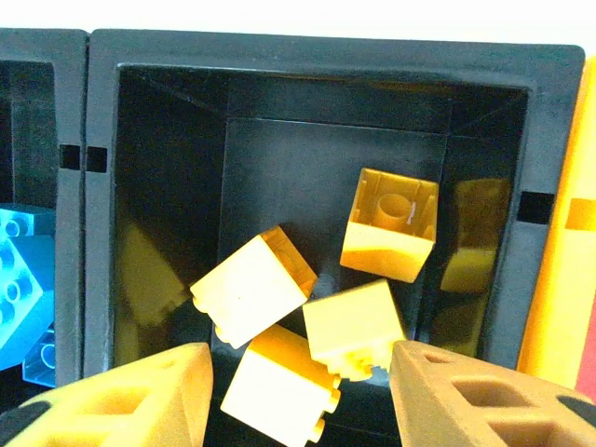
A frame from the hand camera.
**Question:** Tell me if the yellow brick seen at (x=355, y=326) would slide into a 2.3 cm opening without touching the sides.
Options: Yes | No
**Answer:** No

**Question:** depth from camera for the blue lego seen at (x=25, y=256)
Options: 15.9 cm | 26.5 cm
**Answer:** 15.9 cm

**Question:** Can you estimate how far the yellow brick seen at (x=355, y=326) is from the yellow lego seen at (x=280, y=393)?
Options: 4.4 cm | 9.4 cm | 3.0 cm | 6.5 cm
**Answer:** 4.4 cm

